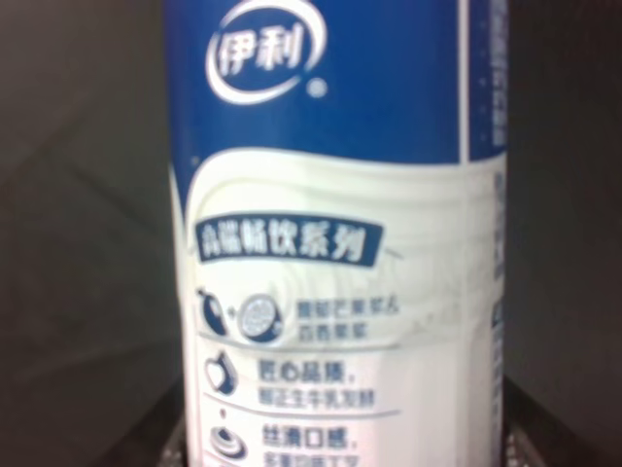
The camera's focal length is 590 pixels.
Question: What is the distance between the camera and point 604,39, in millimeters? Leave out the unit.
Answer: 363

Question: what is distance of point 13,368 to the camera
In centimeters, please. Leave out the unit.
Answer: 33.3

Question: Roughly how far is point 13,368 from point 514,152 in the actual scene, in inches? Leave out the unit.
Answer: 12.1

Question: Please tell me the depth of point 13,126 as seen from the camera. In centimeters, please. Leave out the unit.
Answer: 38.6

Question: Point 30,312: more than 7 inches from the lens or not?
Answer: Yes

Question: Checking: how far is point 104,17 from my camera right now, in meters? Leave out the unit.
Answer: 0.396

